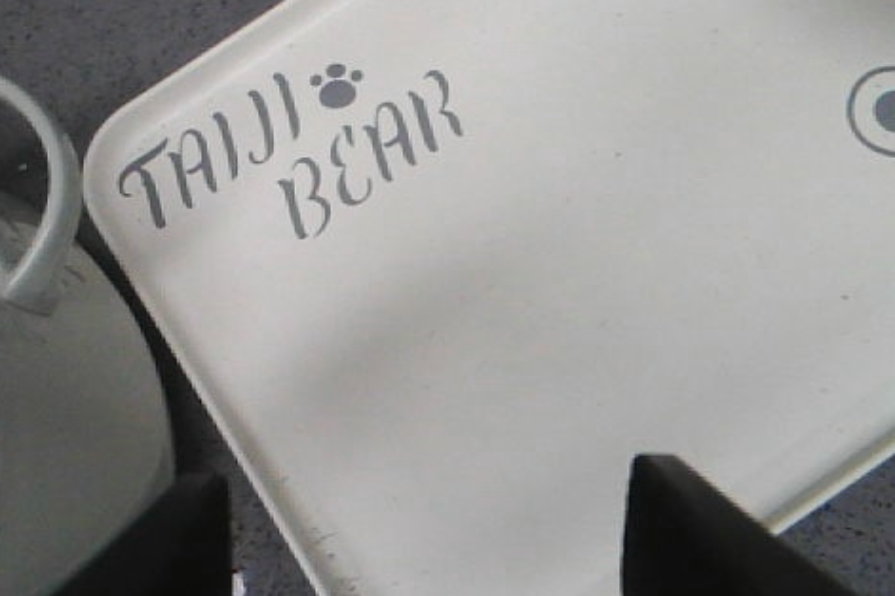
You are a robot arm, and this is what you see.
The remaining forward travel before the fingers are even with the tray at (x=607, y=169) is 24.8 centimetres.
The arm's lateral step to align the jaws with the tray at (x=607, y=169) is 7.4 centimetres to the right.
